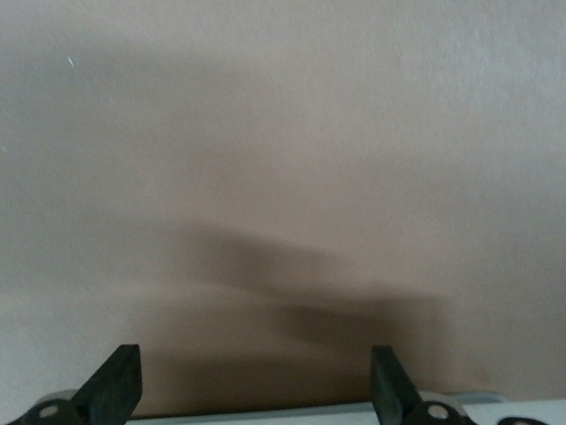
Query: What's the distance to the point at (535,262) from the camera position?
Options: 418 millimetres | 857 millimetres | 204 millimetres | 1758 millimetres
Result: 204 millimetres
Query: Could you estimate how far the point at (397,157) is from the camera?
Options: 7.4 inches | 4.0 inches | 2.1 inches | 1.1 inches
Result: 7.4 inches
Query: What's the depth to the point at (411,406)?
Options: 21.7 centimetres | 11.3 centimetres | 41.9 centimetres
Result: 11.3 centimetres
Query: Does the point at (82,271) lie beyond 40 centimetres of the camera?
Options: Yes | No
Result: No
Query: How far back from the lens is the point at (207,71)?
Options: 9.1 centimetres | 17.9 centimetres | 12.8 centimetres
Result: 17.9 centimetres
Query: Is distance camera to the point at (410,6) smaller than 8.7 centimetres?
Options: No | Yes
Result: No
